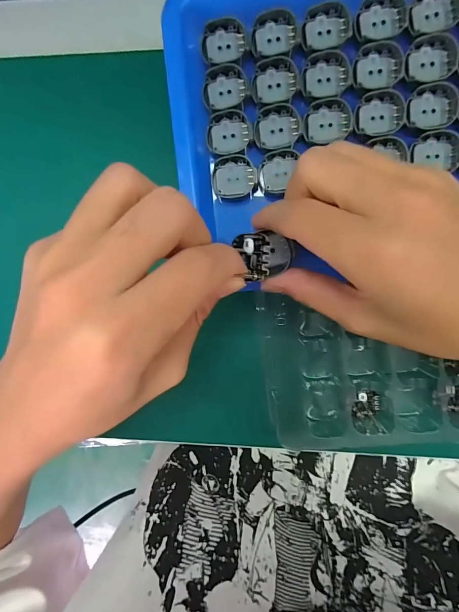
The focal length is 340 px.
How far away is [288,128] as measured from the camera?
0.21 meters

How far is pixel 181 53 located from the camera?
0.627 ft

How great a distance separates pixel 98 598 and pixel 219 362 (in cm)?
15.7

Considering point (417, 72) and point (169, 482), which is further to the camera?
point (169, 482)

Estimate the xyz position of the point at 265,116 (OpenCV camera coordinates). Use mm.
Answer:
(22, -116, 205)

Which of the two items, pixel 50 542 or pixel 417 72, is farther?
pixel 50 542

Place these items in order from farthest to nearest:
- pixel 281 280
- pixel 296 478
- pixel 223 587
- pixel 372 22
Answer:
pixel 296 478 → pixel 223 587 → pixel 372 22 → pixel 281 280

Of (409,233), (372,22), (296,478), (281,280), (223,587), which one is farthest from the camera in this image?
(296,478)

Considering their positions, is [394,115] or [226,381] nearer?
[394,115]

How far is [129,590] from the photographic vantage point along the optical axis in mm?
205

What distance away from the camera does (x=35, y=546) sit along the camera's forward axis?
0.26 m

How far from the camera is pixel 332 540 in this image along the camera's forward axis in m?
0.27

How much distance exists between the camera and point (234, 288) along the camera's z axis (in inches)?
5.72

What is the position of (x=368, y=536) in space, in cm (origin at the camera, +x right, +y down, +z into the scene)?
(11.5, 19.1, 27.9)

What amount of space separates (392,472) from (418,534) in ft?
0.16

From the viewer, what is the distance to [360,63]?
0.649 ft

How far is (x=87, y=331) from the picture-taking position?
10.1cm

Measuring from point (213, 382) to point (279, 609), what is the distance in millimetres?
160

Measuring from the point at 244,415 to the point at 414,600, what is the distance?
16.9cm

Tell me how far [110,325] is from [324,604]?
0.859 ft

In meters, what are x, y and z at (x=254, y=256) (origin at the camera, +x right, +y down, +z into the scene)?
(0.012, -0.023, 0.156)

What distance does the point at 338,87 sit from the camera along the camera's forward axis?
20.0cm

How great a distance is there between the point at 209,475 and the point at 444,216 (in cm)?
26.8
